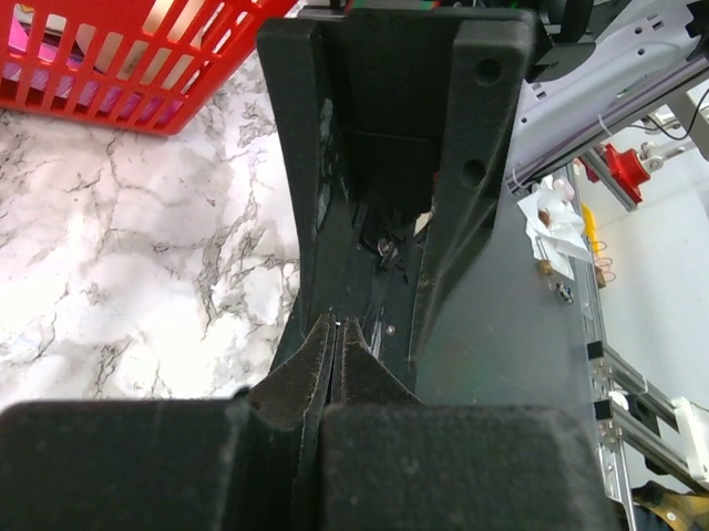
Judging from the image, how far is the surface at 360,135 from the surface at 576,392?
Approx. 0.65 m.

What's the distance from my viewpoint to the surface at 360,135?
Approx. 0.18 m.

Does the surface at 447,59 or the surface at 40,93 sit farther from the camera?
The surface at 40,93.

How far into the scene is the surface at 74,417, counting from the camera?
Approx. 0.03 m.

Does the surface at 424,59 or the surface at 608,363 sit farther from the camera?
The surface at 608,363.

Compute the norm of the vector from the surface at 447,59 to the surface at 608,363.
Approx. 0.76 m.

